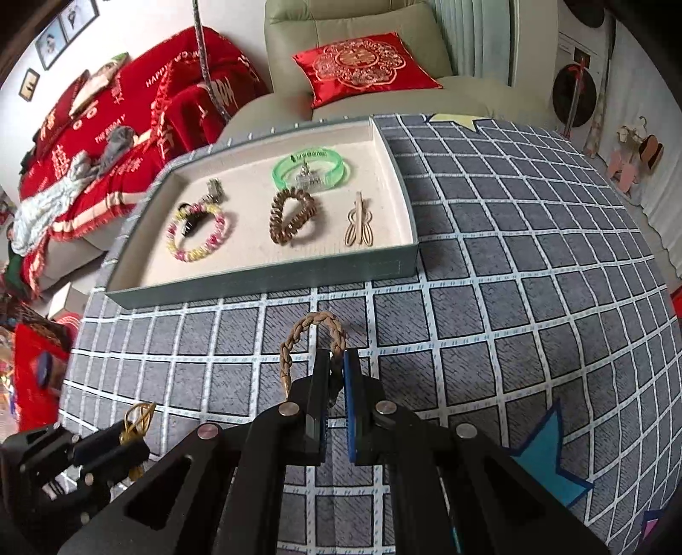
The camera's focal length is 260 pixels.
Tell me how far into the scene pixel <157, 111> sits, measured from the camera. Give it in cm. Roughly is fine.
67 centimetres
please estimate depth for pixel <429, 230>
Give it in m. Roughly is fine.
0.20 metres
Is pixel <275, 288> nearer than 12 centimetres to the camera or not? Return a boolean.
False
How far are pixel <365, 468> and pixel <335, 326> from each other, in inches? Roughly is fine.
3 inches
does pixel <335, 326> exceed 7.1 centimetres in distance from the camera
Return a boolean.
True
